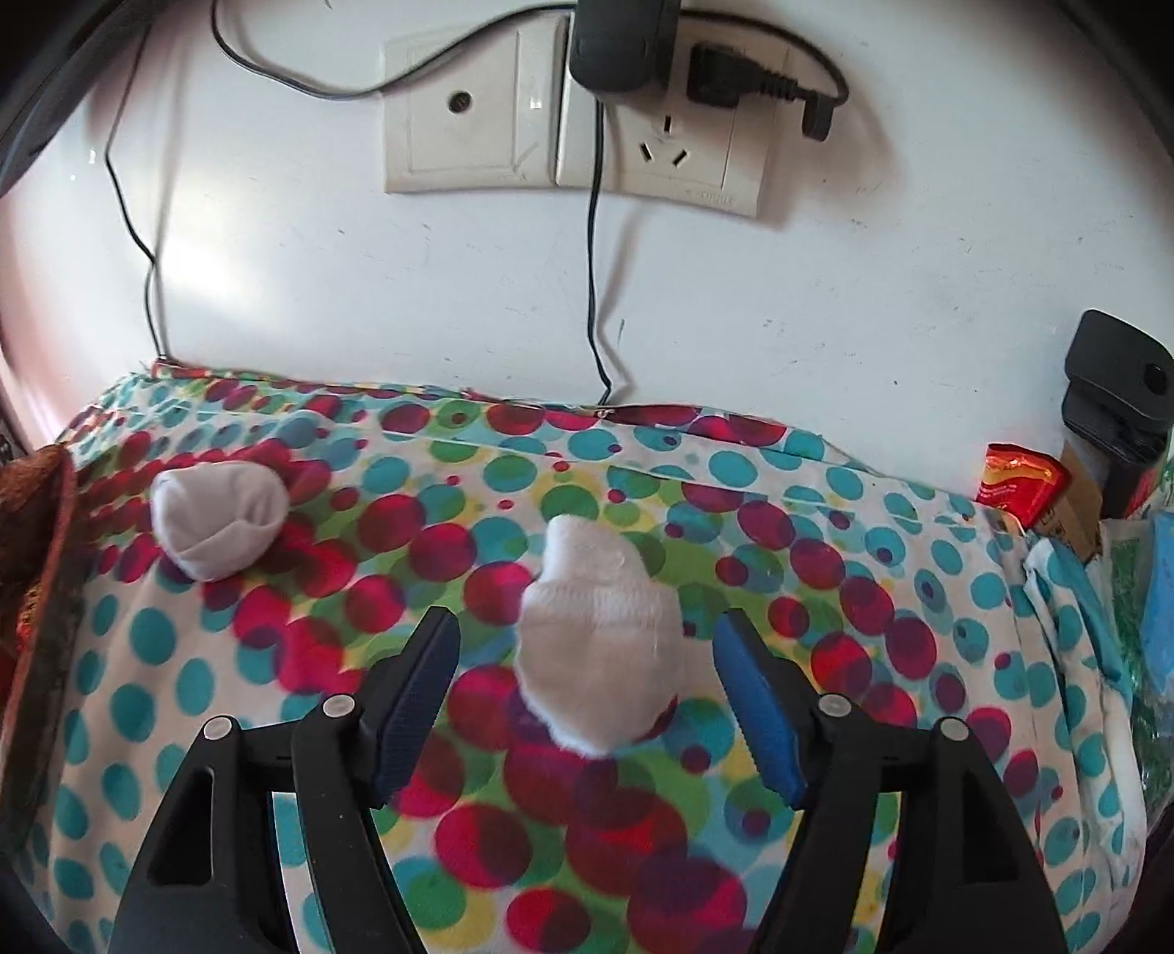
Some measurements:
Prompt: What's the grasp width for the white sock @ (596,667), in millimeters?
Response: The white sock @ (596,667): about 48 millimeters.

